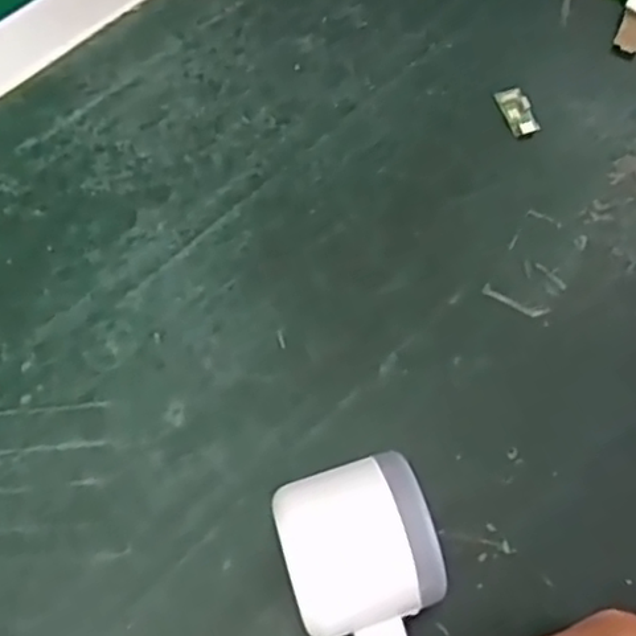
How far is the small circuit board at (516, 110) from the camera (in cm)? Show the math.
Edge pixels: (506, 89), (529, 136)
True size ≈ 2.9 cm
Apparent size = √((529 − 506)² + (136 − 89)²) = 52 px
Focal length ≈ 800 px
Depth = focal length × true size / apparent size = 800 × 2.9 / 52 = 44.6 cm
